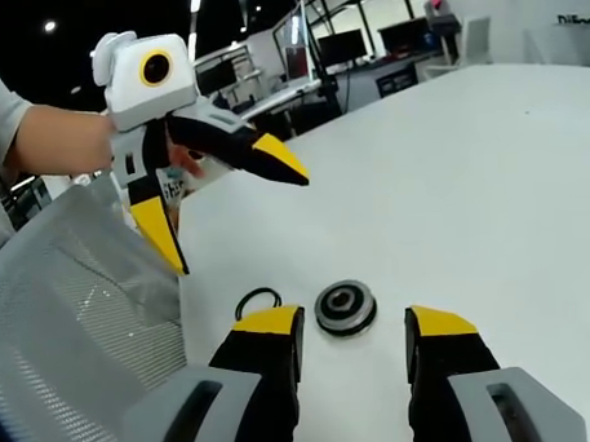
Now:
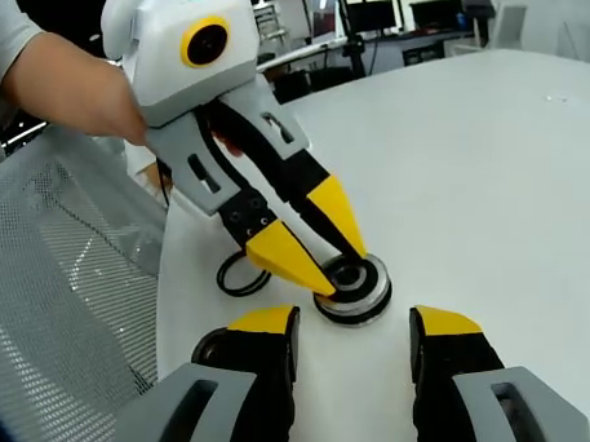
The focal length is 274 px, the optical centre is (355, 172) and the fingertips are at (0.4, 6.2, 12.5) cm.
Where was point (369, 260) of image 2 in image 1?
[356, 285]
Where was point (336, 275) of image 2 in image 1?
[330, 299]
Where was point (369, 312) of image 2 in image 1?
[361, 324]
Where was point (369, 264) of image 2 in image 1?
[356, 288]
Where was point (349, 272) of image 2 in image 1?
[340, 296]
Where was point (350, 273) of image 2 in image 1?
[341, 297]
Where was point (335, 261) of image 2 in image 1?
[328, 289]
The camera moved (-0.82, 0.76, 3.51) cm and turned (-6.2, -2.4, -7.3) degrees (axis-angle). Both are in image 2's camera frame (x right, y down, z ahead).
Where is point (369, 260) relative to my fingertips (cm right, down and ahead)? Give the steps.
Match in image 1: (356, 285)
Lens distortion: too large to triangulate
Depth ≈ 14.3 cm
Right of the camera = (x - centre x) · depth / focal length = (369 - 355) · 14.3 / 274 = 0.7 cm
Down from the camera = (y - centre y) · depth / focal length = (260 - 172) · 14.3 / 274 = 4.6 cm
Offset = (right, down, depth) - fingertips = (0.7, 4.6, 14.3) - (0.4, 6.2, 12.5) = (0.3, -1.6, 1.8) cm
Would closing now pinch that exact spot? no
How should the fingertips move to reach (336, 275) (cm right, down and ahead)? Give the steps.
Match in image 1: (330, 299)
Lens distortion: too large to triangulate
Depth ≈ 13.8 cm
Right of the camera ≈ -1.0 cm
Down from the camera ≈ 5.5 cm
Offset = (right, down, depth) - fingertips = (-1.0, 5.5, 13.8) - (0.4, 6.2, 12.5) = (-1.4, -0.7, 1.3) cm
Would closing now pinch that exact spot? maybe
